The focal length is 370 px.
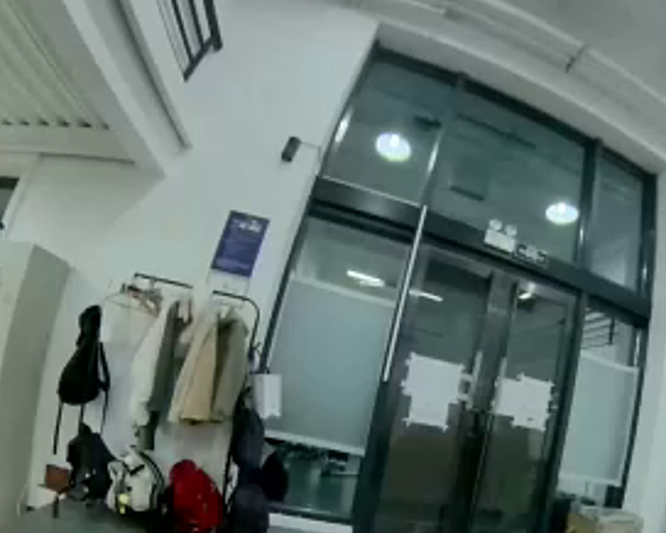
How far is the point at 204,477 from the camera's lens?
77.84 inches

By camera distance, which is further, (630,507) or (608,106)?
(608,106)

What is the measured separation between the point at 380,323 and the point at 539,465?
189.2 cm

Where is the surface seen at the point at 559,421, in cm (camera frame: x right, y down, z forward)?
(195.2, 129.3, 260.0)

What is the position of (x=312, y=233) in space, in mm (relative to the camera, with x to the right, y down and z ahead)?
(-168, -267, 3197)

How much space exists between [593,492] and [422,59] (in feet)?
15.776

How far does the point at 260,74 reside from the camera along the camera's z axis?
10.810 feet

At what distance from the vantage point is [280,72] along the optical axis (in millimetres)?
3310

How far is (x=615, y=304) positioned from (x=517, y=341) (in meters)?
1.226

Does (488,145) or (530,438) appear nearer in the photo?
(530,438)

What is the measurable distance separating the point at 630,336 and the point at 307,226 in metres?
3.356

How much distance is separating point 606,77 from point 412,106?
204.5 centimetres

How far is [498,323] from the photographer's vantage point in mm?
2924

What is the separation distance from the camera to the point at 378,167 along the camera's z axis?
3421 mm

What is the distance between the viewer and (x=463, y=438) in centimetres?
259.5

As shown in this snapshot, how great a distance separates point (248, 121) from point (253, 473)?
8.466 feet

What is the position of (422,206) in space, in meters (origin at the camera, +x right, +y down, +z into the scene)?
(0.732, -0.529, 3.195)

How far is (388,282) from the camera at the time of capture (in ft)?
10.035

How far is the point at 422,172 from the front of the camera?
3.431 metres

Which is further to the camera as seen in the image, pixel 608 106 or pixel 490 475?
pixel 608 106

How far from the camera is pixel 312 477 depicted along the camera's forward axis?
2572 millimetres
